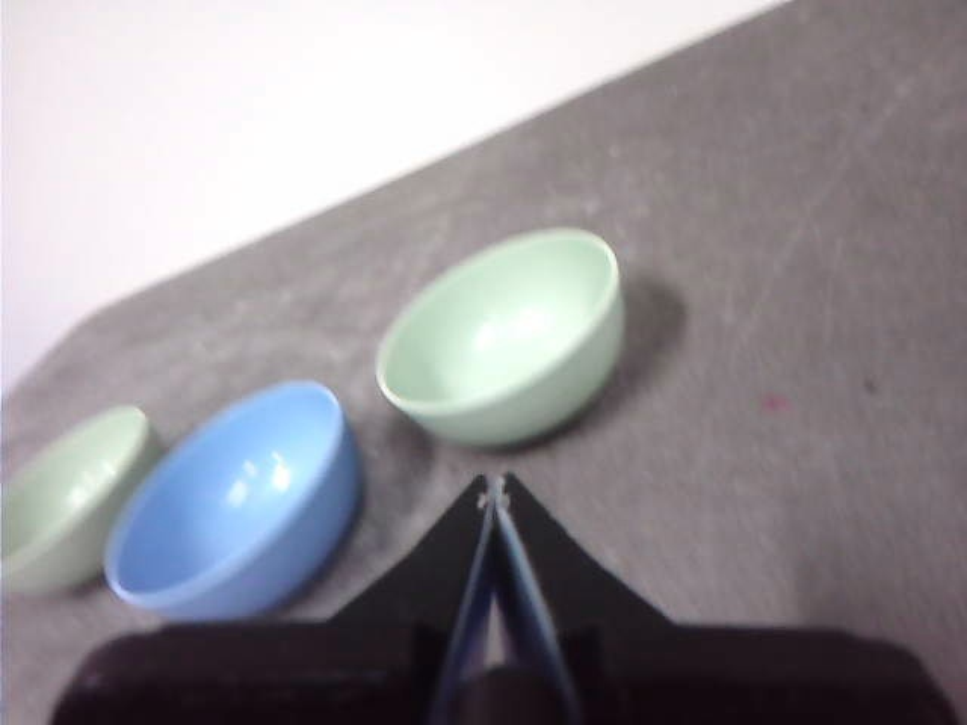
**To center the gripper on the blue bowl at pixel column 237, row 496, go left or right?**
left

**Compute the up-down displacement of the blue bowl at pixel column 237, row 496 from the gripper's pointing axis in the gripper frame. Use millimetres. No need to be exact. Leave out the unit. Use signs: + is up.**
-148

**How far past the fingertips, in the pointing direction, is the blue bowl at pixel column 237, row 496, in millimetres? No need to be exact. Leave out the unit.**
231

